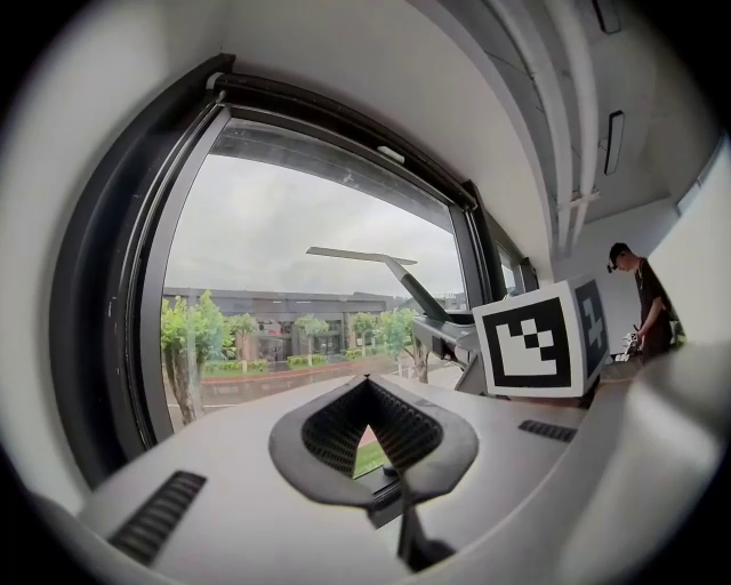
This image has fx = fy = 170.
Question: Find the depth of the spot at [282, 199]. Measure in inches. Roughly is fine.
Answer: 12 inches

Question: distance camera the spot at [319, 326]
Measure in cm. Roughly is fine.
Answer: 31 centimetres

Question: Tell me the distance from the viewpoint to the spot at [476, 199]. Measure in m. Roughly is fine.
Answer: 0.59 metres

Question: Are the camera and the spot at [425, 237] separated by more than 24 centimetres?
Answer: Yes

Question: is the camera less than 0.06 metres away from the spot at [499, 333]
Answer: No

